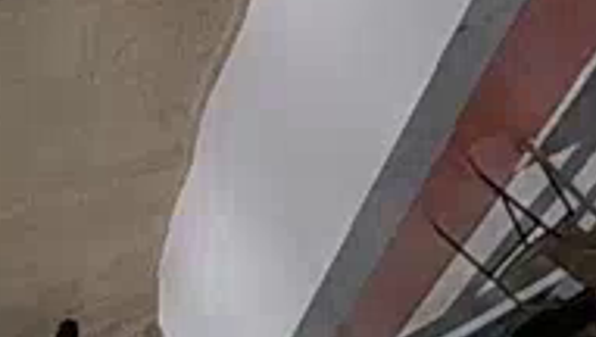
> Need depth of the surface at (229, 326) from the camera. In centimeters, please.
I'd say 75.4 centimeters.
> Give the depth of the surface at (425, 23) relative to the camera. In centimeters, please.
Maybe 51.3 centimeters.
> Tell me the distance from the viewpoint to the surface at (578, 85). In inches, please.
Estimated at 135.1 inches.
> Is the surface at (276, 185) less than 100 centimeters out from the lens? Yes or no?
yes
